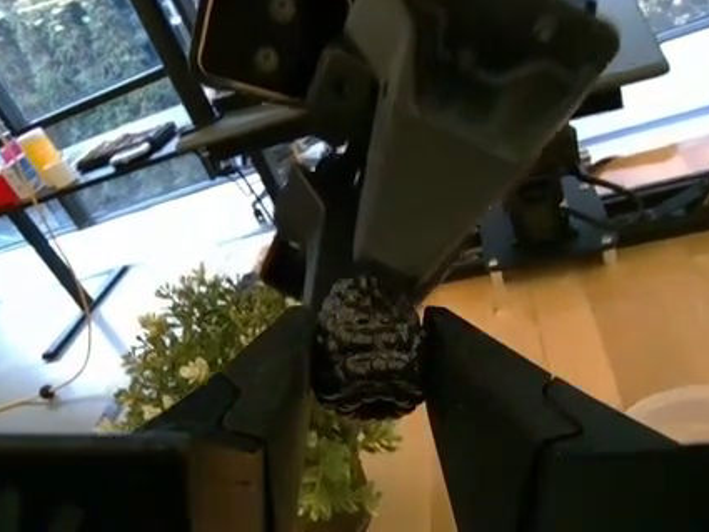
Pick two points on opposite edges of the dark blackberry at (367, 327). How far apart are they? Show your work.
Actual span ≈ 2.8 cm
Edges: (367, 272), (367, 419)
Span in pixels = 419 - 272 = 147 px
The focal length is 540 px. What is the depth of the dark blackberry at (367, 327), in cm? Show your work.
Distance from the camera = focal length × actual span / span in pixels = 540 × 2.8 / 147 = 10.3 cm
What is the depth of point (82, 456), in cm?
3.5
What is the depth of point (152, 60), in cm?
328.2
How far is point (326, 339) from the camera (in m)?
0.099
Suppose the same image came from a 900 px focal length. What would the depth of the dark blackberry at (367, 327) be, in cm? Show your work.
Distance from the camera = focal length × actual span / span in pixels = 900 × 2.8 / 147 = 17.1 cm
